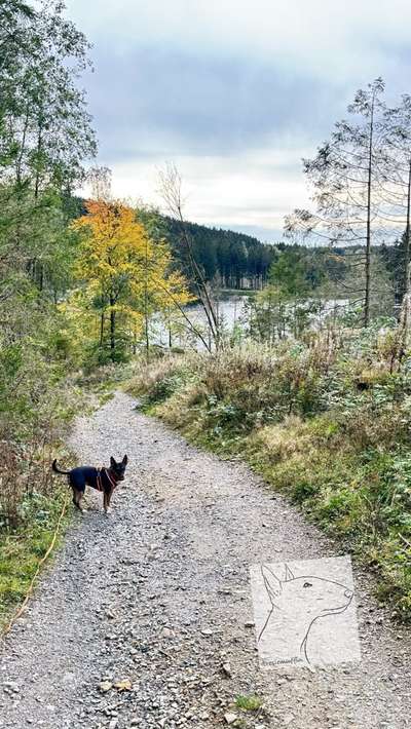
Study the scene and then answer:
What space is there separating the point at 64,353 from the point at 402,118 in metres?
12.1

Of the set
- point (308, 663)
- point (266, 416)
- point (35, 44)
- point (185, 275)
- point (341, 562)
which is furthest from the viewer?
point (185, 275)

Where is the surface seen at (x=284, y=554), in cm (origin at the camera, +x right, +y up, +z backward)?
(79, -191, -485)

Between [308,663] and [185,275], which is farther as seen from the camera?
[185,275]

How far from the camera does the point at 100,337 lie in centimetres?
2473

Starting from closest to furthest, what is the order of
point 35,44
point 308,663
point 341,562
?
point 308,663 → point 341,562 → point 35,44

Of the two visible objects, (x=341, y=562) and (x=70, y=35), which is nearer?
(x=341, y=562)

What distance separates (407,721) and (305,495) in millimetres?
3213

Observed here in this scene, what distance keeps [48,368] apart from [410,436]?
4.99 m

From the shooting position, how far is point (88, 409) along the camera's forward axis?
8.83 m

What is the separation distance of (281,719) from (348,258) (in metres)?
14.0

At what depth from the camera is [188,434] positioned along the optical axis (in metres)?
9.60

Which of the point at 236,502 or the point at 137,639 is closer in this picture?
the point at 137,639

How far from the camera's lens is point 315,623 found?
3676mm

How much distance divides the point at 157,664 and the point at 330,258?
44.9 feet

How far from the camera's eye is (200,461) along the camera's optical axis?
8125 mm

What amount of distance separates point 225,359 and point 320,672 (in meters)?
7.47

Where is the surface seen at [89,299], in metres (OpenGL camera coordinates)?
(-5.31, 3.00, -22.27)

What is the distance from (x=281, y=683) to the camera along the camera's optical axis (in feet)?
10.5

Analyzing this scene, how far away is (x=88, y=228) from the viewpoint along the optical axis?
21.5 metres

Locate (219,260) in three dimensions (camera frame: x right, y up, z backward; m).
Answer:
(1.87, 14.04, -65.25)

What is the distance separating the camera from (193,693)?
3.25 metres

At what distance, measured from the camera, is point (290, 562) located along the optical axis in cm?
469
